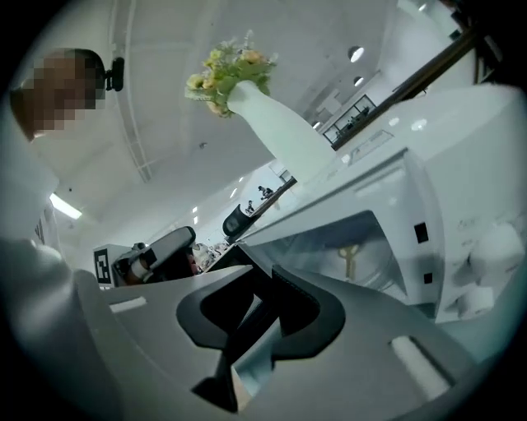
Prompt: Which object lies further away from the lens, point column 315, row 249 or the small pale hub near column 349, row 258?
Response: point column 315, row 249

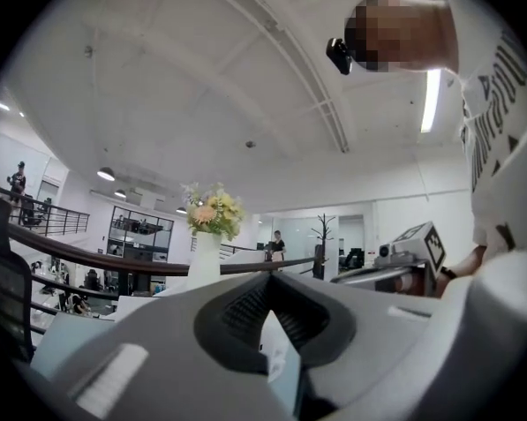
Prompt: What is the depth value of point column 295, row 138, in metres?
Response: 2.76

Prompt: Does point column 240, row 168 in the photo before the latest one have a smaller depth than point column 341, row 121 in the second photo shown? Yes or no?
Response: No

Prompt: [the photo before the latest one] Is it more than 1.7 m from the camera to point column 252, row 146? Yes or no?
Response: Yes

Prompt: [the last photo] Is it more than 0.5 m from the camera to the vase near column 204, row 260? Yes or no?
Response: No

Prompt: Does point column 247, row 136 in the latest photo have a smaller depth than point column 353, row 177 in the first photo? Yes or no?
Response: No

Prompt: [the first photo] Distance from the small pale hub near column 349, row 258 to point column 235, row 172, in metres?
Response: 3.90

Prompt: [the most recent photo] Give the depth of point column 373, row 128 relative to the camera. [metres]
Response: 1.92

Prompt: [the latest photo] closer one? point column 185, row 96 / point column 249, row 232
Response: point column 185, row 96

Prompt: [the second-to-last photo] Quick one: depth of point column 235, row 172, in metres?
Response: 3.80

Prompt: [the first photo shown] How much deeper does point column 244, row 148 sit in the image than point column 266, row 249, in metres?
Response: 3.52

